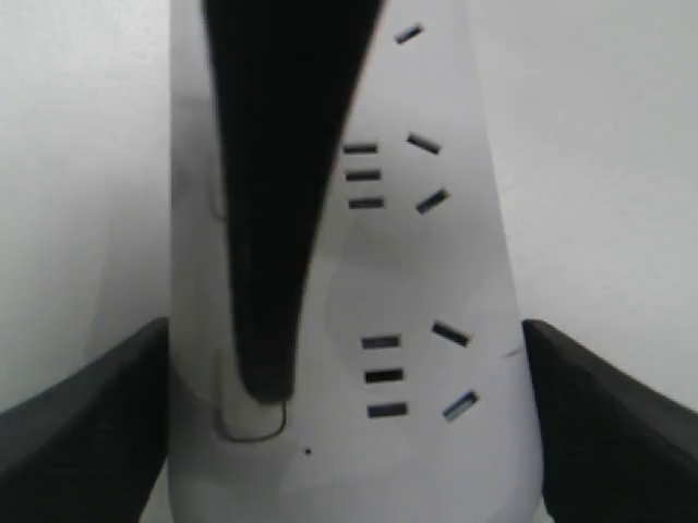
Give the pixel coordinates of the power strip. x=436, y=271
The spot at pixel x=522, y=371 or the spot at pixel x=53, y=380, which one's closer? The spot at pixel x=522, y=371
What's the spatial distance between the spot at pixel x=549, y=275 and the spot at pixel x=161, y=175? Roughly 4.3 inches
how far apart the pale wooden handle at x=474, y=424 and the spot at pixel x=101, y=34 There isn't a pale wooden handle in this view.
